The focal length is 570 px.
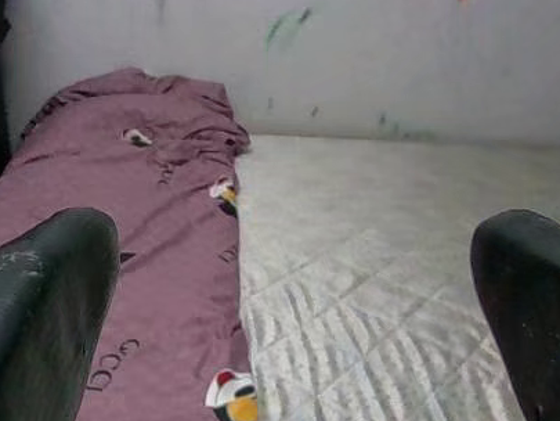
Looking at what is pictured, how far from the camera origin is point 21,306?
65 millimetres

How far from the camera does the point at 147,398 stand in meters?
0.590

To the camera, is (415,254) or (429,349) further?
(415,254)

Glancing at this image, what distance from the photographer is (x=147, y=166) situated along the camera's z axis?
1.086 metres

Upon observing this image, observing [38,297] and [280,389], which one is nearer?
[38,297]

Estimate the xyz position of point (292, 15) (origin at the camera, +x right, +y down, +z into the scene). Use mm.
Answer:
(29, -469, 1347)

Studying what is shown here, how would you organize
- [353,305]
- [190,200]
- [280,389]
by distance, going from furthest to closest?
[190,200] → [353,305] → [280,389]

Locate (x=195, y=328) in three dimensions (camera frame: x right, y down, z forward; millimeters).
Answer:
(-106, 147, 698)

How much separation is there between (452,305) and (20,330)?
0.825m

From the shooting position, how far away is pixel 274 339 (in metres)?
0.729

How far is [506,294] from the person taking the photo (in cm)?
9.1

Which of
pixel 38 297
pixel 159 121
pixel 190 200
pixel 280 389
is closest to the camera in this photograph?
pixel 38 297

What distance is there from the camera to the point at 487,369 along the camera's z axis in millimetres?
712

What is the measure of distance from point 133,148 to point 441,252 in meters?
0.629

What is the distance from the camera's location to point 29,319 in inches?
2.57

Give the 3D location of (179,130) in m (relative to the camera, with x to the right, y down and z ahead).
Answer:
(-0.222, -0.175, 1.222)

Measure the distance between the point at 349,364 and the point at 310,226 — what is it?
0.357m

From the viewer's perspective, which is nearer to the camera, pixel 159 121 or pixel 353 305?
pixel 353 305

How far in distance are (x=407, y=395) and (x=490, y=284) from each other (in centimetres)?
60.9

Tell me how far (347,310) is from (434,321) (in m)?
0.121

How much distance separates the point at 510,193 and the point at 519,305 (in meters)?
1.243

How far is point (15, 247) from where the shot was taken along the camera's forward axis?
0.254 feet

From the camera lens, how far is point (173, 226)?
91.4 cm
